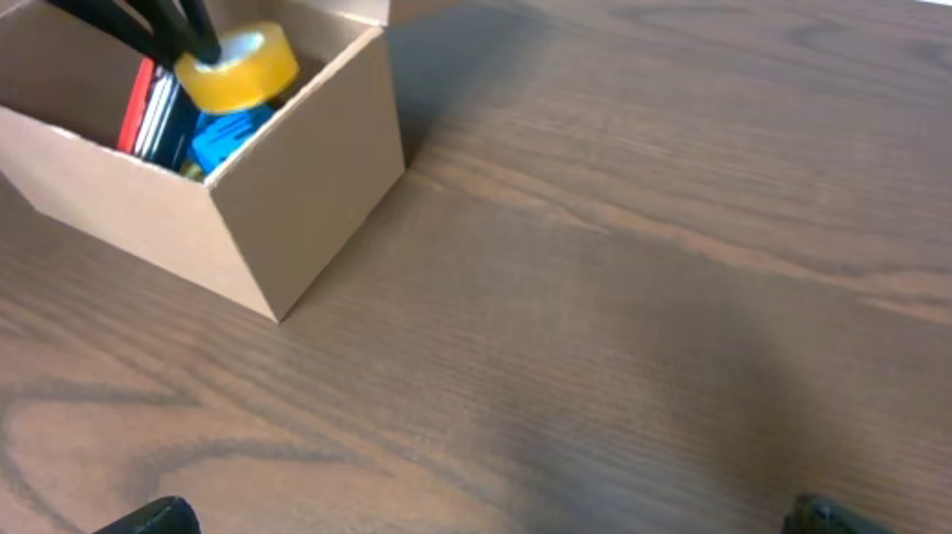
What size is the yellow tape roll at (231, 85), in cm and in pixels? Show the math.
Physical size ≈ 5.4 cm
Edge pixels: (190, 94), (288, 45)
Size in pixels = √((288 - 190)² + (94 - 45)²) = 110 px
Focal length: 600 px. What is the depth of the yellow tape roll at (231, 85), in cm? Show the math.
Distance = focal length × physical size / size in pixels = 600 × 5.4 / 110 = 29.5 cm
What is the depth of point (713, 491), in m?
0.268
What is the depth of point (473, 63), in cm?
45.2
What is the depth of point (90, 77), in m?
0.364
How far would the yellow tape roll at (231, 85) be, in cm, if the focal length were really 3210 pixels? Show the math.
Distance = focal length × physical size / size in pixels = 3210 × 5.4 / 110 = 157.6 cm
